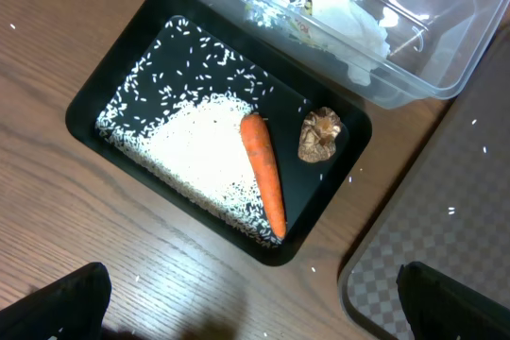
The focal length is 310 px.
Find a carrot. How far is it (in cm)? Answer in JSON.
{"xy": [252, 128], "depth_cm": 32.5}
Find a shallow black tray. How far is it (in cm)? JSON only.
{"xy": [309, 192], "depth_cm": 34.6}
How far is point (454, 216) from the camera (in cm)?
35.0
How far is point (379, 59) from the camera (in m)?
0.26
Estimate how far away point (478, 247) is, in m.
0.35
